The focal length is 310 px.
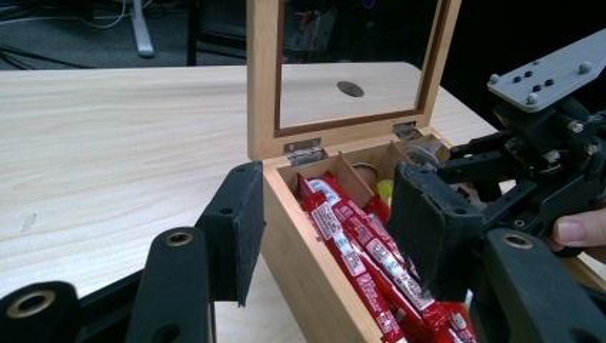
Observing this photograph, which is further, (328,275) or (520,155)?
(520,155)

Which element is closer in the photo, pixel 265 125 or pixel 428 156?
pixel 265 125

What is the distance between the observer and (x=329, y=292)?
0.191 m

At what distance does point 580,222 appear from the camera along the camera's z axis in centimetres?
19.7

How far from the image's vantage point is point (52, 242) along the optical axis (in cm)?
23.1

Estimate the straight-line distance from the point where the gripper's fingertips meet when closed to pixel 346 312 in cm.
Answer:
10.1

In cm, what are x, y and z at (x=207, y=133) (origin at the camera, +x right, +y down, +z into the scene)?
(-11.0, -4.4, 36.0)

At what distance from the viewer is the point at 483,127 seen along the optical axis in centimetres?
57.2

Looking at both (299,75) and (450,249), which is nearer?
(450,249)

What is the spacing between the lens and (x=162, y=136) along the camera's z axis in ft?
1.104

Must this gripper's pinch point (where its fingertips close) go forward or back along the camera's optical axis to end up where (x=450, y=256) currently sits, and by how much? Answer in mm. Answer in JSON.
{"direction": "back", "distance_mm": 39}

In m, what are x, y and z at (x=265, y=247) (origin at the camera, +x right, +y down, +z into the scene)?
(-0.032, 0.064, 0.262)

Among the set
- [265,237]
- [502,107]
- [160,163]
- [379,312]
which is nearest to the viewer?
[379,312]

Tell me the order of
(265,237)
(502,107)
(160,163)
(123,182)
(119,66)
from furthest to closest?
(119,66), (160,163), (123,182), (265,237), (502,107)

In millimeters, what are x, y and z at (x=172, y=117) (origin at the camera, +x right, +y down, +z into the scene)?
(-153, -63, 361)

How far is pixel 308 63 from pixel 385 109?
0.364 ft

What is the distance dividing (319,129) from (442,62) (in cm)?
16.7

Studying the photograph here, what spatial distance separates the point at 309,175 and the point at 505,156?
157 mm

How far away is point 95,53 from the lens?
4.712ft

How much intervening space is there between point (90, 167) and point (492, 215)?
1.097 feet

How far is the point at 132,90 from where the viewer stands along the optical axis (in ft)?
1.228

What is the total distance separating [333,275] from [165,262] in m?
0.147

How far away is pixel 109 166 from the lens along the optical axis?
290 millimetres

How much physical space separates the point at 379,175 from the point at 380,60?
11.5cm

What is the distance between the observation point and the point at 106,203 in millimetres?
264

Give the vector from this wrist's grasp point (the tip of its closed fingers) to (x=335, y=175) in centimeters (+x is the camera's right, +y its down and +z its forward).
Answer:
(2.0, -0.4, 17.0)

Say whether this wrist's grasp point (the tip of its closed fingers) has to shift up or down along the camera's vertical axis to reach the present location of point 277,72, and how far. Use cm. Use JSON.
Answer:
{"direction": "up", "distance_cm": 7.9}
